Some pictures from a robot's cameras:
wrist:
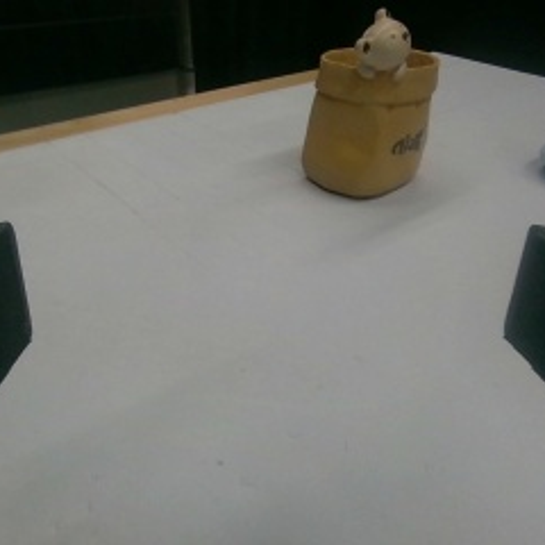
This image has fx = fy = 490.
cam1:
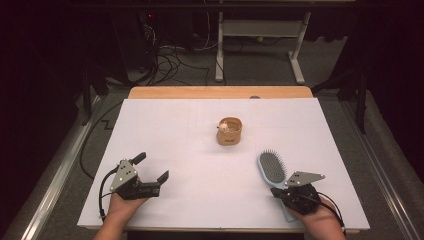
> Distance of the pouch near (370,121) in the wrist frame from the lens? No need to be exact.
around 29 centimeters
